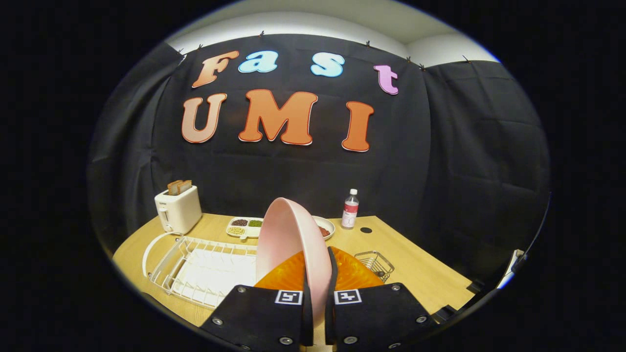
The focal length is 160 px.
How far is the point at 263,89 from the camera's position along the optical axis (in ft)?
2.015

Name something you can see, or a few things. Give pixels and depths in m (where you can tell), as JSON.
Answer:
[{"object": "orange dish", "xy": [352, 274], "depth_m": 0.089}, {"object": "water bottle", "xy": [349, 209]}, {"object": "white wire dish rack", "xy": [195, 268]}, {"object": "small wire basket", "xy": [375, 264]}, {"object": "small bowl", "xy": [328, 227], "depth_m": 0.619}, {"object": "white toaster", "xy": [178, 209]}]

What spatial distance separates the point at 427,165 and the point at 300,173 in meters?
0.758

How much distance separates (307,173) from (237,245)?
48.5 cm

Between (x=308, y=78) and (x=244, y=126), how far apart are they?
416mm

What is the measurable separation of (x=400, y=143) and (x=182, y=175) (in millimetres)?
1220

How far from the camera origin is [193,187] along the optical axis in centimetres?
52.3

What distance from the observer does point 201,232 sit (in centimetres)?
45.4

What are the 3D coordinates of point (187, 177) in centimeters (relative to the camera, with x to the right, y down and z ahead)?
(-68.7, -3.2, 64.8)

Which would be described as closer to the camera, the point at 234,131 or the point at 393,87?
the point at 234,131

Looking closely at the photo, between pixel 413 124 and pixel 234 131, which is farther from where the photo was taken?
pixel 413 124

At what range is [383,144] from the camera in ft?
2.541

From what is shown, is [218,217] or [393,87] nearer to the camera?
[218,217]

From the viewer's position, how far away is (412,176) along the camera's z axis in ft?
2.665

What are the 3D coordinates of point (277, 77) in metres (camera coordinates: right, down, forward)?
(-0.190, -0.594, 0.609)

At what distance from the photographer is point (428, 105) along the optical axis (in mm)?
730

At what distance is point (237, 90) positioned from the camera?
1.941ft

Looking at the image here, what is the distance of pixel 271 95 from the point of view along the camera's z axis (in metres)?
0.628
